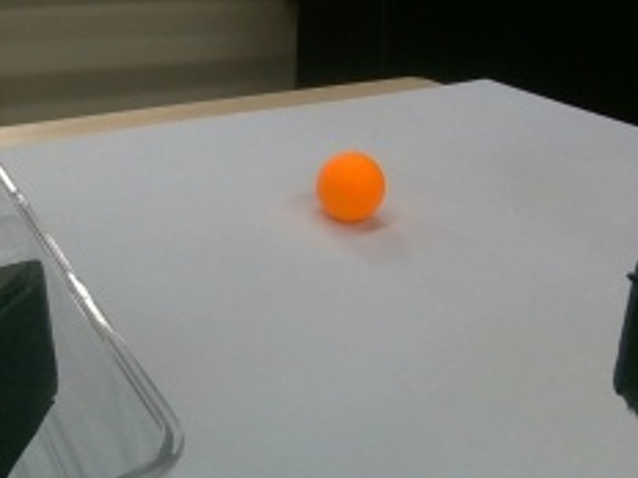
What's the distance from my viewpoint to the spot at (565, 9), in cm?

109.5

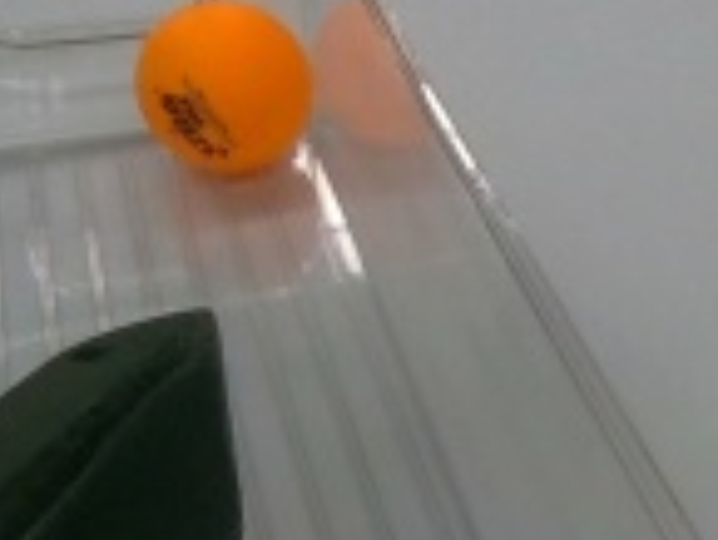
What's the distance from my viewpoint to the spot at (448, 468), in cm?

21.4

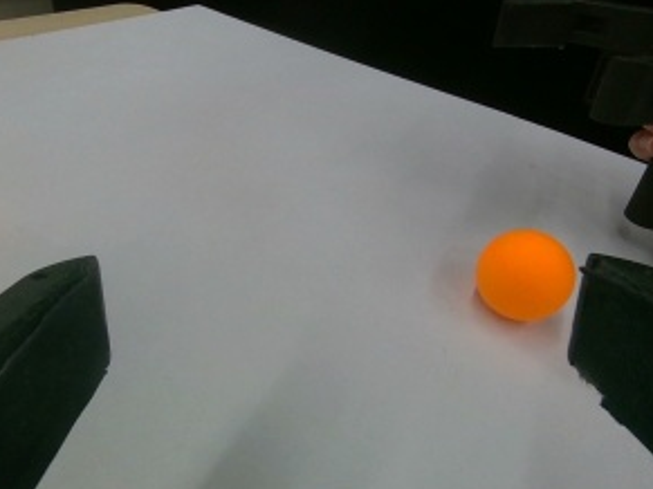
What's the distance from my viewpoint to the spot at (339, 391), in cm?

18.0

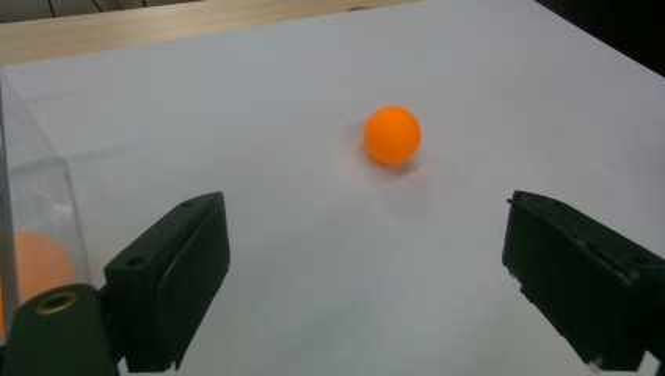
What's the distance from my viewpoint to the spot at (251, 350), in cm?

16.2

